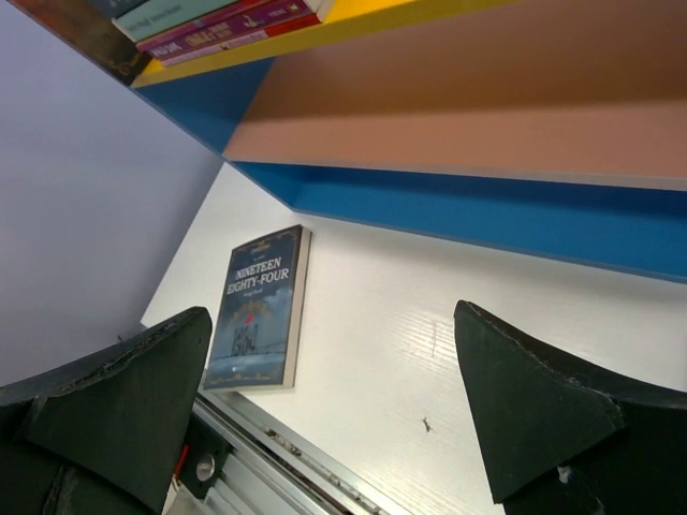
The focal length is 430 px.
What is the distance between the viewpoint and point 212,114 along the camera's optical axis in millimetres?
493

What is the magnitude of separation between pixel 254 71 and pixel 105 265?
43.6 cm

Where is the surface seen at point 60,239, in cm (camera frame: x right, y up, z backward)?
(-45.2, 3.3, -66.7)

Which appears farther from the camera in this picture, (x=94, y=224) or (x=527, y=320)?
(x=94, y=224)

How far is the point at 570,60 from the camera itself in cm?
27.8

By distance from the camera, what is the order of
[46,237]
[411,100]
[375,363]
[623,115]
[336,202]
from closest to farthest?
[623,115] → [411,100] → [375,363] → [336,202] → [46,237]

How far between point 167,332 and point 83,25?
361mm

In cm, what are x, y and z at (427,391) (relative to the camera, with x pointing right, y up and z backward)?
(7.6, -12.0, -39.0)

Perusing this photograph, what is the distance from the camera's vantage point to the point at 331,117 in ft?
1.354

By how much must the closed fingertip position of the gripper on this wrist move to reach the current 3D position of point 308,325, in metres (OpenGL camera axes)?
(-0.039, -0.059, -0.360)

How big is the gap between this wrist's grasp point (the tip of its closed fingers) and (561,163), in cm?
18.9

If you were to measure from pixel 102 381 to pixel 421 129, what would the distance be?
30.1 centimetres

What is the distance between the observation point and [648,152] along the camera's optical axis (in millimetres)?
227

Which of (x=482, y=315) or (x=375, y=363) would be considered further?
(x=375, y=363)

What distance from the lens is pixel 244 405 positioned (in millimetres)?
522

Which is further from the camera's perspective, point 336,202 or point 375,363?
point 336,202

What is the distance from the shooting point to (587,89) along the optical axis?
10.35 inches

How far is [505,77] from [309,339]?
13.24 inches

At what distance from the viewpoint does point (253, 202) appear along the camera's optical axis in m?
0.688

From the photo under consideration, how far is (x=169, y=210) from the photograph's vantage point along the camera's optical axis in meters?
0.783

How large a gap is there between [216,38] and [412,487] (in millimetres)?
381

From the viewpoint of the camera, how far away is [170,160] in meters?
0.767

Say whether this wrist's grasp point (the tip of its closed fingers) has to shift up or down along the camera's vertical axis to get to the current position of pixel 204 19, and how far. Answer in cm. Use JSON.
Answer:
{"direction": "up", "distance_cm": 17.1}

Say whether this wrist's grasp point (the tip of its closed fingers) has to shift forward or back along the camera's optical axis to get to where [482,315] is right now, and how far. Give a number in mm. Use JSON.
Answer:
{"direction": "back", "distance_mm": 24}

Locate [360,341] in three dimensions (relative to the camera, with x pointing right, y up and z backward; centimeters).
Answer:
(1.6, -8.7, -45.6)

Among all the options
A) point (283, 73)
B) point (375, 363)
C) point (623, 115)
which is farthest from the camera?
point (283, 73)

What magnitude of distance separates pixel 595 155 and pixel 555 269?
5.93 inches
